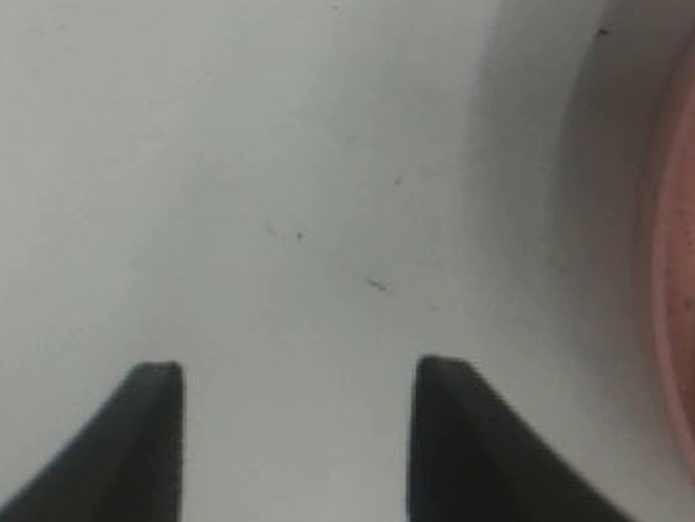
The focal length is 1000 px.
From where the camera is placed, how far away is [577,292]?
253mm

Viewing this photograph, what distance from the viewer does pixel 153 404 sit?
4.07 inches

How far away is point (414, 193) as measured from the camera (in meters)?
0.243

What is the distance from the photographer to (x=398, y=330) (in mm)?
250

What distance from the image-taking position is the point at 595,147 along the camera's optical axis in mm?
246

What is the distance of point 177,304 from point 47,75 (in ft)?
0.204

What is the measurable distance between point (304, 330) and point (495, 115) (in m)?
0.070

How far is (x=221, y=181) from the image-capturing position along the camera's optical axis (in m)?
0.237

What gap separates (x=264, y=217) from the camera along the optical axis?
0.787ft

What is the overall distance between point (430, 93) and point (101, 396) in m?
0.108

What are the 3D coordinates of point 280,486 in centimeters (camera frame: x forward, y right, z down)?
(25.5, -1.7, 5.6)

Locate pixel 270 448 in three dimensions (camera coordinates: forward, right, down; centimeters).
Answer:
(25.2, -1.9, 4.6)

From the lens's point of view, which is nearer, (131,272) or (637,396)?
(131,272)

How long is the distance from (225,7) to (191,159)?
0.037 m

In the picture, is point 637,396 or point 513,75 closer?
point 513,75

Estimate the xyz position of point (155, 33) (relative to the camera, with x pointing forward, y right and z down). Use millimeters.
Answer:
(228, -44, -53)

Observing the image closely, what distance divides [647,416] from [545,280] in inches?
1.76

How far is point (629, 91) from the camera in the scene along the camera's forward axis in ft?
0.802

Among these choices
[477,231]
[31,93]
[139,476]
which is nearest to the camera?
[139,476]

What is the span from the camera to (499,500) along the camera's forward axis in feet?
0.290

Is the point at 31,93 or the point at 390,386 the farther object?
the point at 390,386

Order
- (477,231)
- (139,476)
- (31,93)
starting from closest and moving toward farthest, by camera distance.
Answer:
(139,476), (31,93), (477,231)

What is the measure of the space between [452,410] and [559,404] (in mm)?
162
